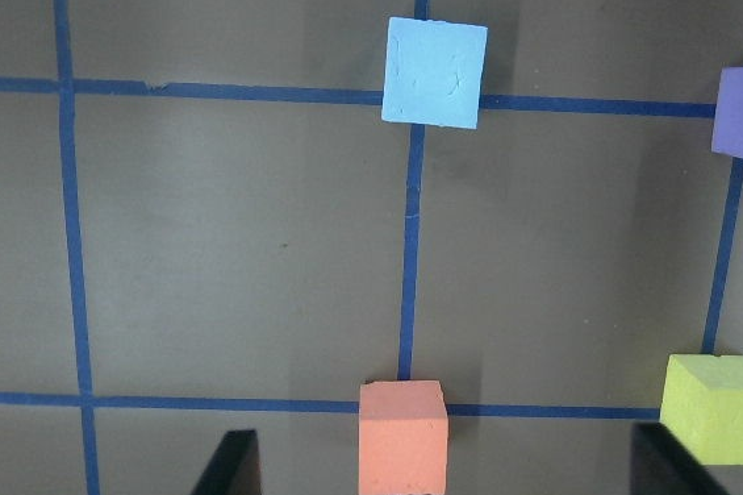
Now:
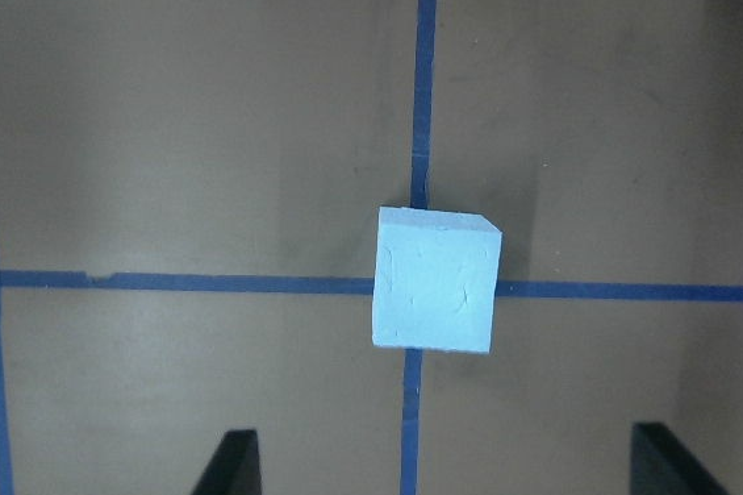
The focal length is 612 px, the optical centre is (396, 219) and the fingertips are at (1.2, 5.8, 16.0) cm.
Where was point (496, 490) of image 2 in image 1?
[483, 276]
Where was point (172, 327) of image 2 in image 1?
[216, 131]
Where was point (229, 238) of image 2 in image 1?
[263, 54]
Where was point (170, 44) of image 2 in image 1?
out of view
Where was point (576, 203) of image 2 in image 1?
[552, 27]
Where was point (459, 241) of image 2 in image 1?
[453, 33]
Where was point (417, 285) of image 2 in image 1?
[419, 70]
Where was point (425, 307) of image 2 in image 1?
[424, 89]
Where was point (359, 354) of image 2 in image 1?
[370, 157]
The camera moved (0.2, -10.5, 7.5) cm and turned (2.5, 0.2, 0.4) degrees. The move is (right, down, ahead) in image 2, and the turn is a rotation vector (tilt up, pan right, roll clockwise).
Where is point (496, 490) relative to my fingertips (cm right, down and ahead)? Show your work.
In image 1: (483, 276)
Lens distortion: small
Corrected for the turn = (483, 276) rotated by (-2.5, -0.2, -0.4) degrees = (482, 302)
Shift in y = 302 − 490 = -188 px
Pixels from centre = 302 − 219 = 83 px
Depth = (focal length × move down − pixels from centre × move ahead) / shift = (612 × (-10.5) − 83 × 7.5) / (-188) = (-6426 − 622.5) / (-188) = -7048.5 / (-188) = 37.5 cm
Right of the camera = (x − centre x) × depth / focal length = (496 − 396) × 37.5 / 612 = 6.1 cm
Down from the camera = (y − centre y) × depth / focal length = (490 − 219) × 37.5 / 612 = 16.6 cm
From the fingertips = (right, down, depth) − fingertips = (6.1, 16.6, 37.5) − (1.2, 5.8, 16.0) = (4.9, 10.8, 21.5) cm
Is that point where the fingertips would close? no
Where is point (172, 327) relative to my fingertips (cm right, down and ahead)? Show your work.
In image 1: (216, 131)
Lens distortion: small
Corrected for the turn = (216, 131) rotated by (-2.5, -0.2, -0.4) degrees = (214, 159)
Shift in y = 159 − 327 = -168 px
Pixels from centre = 159 − 219 = -60 px
Depth = (focal length × move down − pixels from centre × move ahead) / shift = (612 × (-10.5) − (-60) × 7.5) / (-168) = (-6426 − (-450)) / (-168) = -5976 / (-168) = 35.6 cm
Right of the camera = (x − centre x) × depth / focal length = (172 − 396) × 35.6 / 612 = -13.0 cm
Down from the camera = (y − centre y) × depth / focal length = (327 − 219) × 35.6 / 612 = 6.3 cm
From the fingertips = (right, down, depth) − fingertips = (-13.0, 6.3, 35.6) − (1.2, 5.8, 16.0) = (-14.2, 0.5, 19.6) cm
Is that point where the fingertips would close? no
